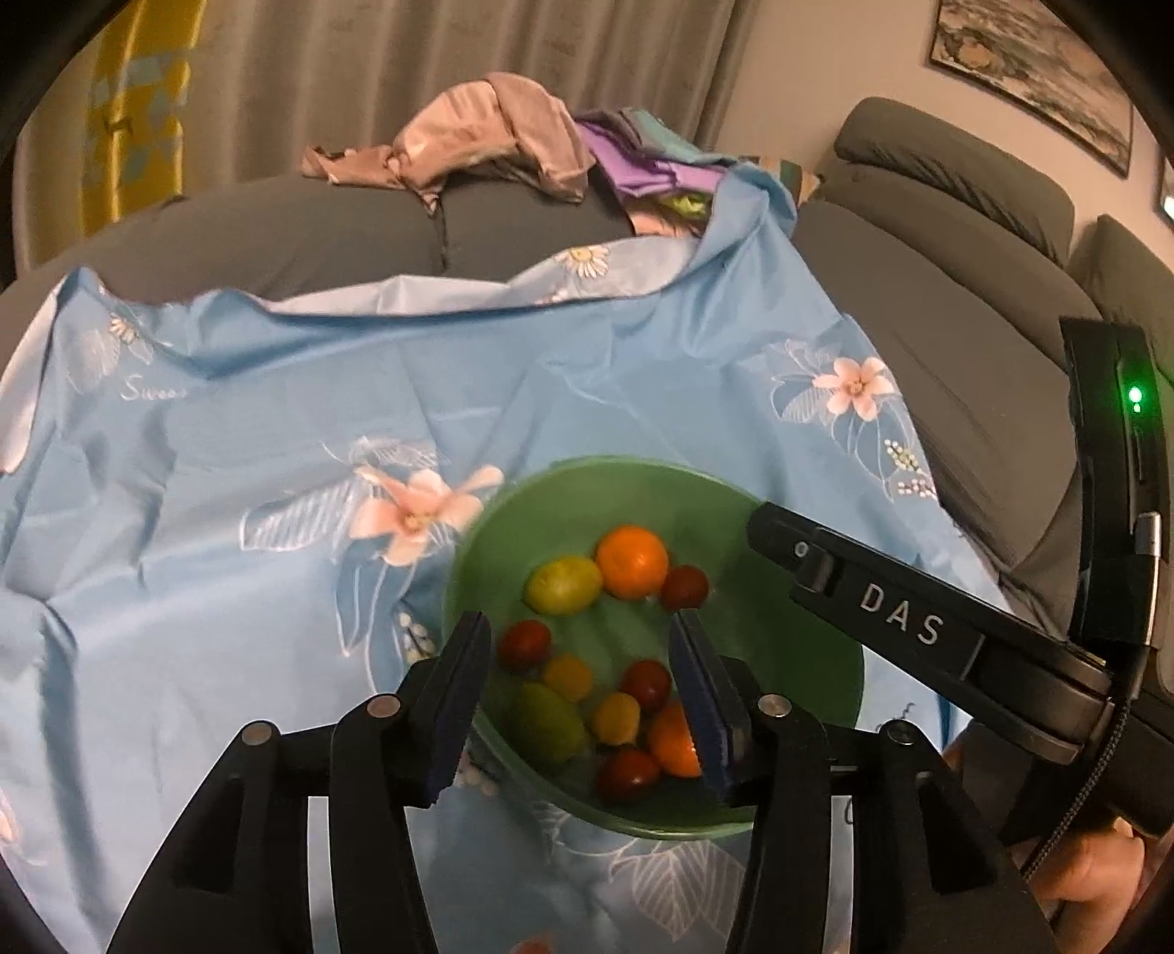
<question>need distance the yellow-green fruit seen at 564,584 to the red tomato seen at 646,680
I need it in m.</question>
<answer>Close to 0.069 meters.</answer>
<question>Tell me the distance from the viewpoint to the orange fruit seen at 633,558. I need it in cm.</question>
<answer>Around 26.2 centimeters.</answer>
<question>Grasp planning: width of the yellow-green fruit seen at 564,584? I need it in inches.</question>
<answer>The yellow-green fruit seen at 564,584: about 1.3 inches.</answer>
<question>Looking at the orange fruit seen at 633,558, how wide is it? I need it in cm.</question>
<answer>Somewhere near 4.1 centimeters.</answer>
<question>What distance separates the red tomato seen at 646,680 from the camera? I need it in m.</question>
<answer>The depth is 0.221 meters.</answer>
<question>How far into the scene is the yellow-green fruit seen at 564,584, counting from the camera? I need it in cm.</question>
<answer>Somewhere near 24.9 centimeters.</answer>
